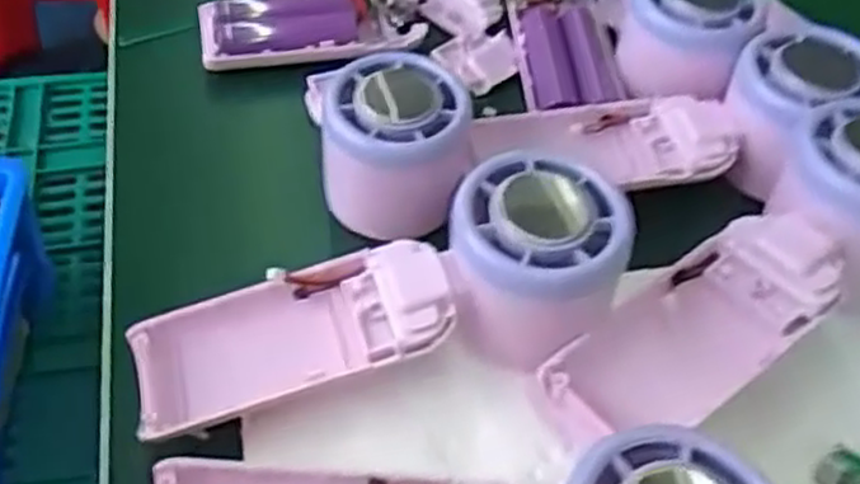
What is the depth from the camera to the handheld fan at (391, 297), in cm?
30.7
